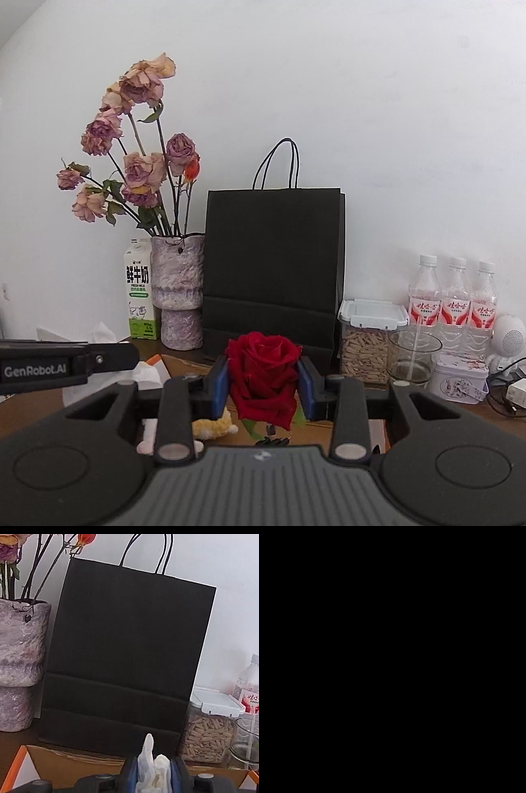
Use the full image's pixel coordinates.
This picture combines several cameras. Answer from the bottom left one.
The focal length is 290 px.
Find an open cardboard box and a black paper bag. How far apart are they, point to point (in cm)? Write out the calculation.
Open cardboard box: pixel (34, 762), depth ≈ 34.9 cm
Black paper bag: pixel (127, 665), depth ≈ 48.4 cm
Difference in the image plane ≈ 17.7 cm
Depth difference = 48.4 − 34.9 = 13.5 cm
Distance = √(difference in the image plane² + depth difference²) = √(17.7² + 13.5²) = 22.3 cm
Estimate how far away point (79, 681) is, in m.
0.483
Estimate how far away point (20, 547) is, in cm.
35.4
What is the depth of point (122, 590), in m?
0.455
